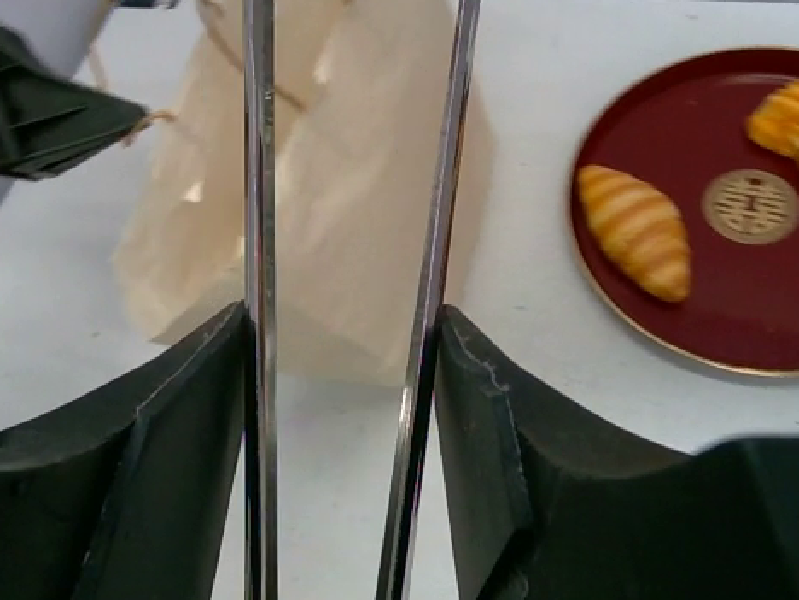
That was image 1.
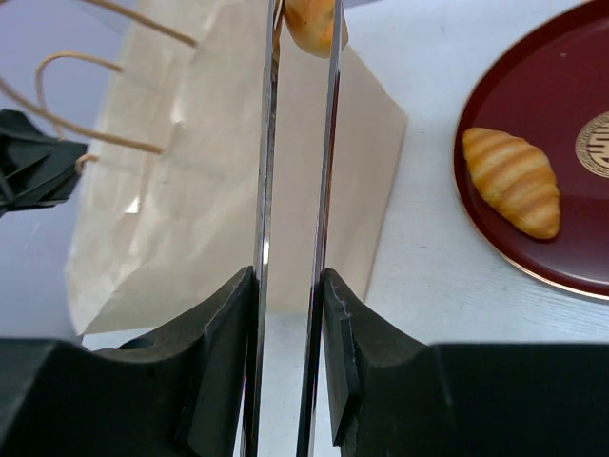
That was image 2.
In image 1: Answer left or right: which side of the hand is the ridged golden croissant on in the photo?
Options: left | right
right
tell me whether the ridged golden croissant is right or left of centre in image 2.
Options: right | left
right
